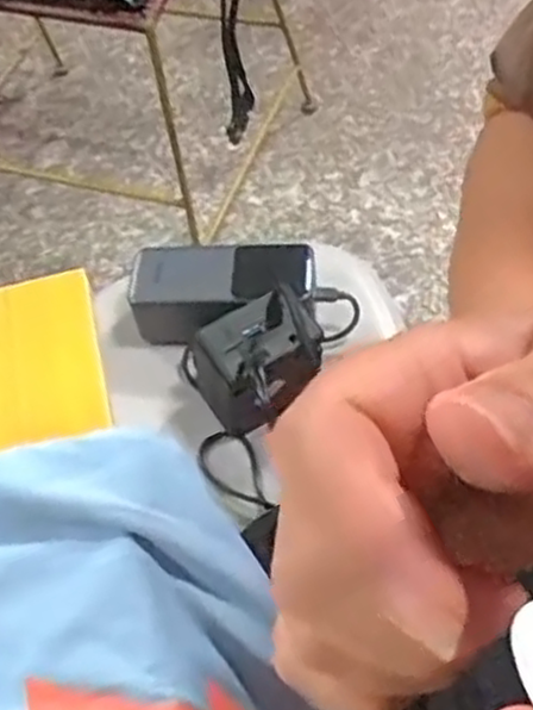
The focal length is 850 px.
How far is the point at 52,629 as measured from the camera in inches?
10.23

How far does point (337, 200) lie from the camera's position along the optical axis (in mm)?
1110

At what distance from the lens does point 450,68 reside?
4.178 feet

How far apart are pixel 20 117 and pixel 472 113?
0.672m

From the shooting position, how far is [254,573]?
29.4cm

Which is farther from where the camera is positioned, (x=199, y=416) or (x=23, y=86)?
(x=23, y=86)

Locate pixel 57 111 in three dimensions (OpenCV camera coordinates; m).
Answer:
(-0.310, -0.361, 1.262)

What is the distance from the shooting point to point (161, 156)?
117.4 centimetres

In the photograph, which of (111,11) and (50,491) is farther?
(111,11)

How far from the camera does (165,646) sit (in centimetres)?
25.7

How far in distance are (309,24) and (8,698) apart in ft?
4.109

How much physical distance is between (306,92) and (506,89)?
0.912 meters

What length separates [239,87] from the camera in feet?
3.347

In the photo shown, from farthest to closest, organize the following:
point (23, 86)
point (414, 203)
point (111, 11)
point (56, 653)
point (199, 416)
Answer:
point (23, 86)
point (414, 203)
point (111, 11)
point (199, 416)
point (56, 653)

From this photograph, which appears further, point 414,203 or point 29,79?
point 29,79

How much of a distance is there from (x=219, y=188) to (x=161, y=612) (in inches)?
37.21

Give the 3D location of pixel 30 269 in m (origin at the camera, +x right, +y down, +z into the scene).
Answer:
(-0.303, -0.109, 1.087)

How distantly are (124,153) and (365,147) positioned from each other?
1.105 feet

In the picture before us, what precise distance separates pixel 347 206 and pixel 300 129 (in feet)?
0.574

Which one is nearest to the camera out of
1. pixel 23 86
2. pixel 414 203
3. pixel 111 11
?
pixel 111 11

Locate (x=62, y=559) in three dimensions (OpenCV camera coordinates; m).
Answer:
(-0.066, 0.066, 0.273)

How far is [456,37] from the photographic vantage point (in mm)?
1322

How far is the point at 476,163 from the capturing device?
363mm
